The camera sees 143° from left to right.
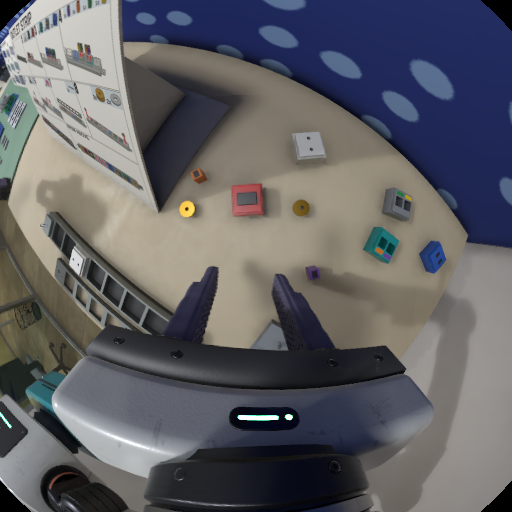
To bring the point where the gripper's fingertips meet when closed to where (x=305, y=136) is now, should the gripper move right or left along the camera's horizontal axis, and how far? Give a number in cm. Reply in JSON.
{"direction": "right", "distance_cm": 8.4}

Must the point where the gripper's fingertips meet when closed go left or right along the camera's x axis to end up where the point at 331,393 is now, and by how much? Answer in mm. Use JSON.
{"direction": "right", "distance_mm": 35}

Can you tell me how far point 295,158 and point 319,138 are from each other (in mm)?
50

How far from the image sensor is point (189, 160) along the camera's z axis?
30.2 cm

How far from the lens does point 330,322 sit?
333 mm

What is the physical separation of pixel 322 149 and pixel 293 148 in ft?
0.151

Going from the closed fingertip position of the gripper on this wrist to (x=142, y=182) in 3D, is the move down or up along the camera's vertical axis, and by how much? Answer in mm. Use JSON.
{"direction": "up", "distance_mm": 128}

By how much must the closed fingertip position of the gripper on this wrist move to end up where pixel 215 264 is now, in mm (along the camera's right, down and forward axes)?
(-55, -12, 120)

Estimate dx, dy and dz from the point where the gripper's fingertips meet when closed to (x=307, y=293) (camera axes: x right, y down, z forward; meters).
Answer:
(0.095, 0.036, 0.121)

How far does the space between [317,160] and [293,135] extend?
54mm

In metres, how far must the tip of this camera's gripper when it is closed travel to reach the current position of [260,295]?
0.131

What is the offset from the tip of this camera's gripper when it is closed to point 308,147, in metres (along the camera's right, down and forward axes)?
(0.088, -0.186, 0.061)

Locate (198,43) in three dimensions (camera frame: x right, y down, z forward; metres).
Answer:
(-0.124, -0.460, 0.259)

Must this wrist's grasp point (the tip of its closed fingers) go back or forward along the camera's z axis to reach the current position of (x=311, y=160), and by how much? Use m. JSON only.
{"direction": "forward", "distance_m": 0.078}

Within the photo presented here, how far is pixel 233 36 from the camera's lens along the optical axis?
0.217 metres

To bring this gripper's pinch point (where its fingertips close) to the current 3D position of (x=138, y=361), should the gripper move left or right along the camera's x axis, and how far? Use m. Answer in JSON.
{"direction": "left", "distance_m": 0.029}

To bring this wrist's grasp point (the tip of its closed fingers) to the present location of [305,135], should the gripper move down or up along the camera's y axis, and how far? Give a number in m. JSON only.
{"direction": "up", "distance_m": 0.206}

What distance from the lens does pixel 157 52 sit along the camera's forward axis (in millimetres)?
268

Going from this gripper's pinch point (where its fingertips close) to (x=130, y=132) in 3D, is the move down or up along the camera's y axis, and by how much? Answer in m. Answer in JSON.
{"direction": "up", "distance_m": 0.153}

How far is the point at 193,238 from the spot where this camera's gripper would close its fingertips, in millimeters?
157
